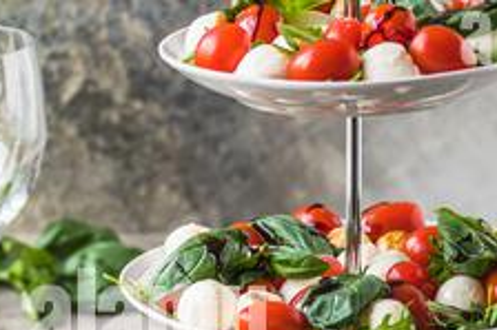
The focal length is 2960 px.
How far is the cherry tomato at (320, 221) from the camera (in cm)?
147.5
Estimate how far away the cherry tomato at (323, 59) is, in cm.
133.8
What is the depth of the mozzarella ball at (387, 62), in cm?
134.0
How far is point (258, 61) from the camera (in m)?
1.357
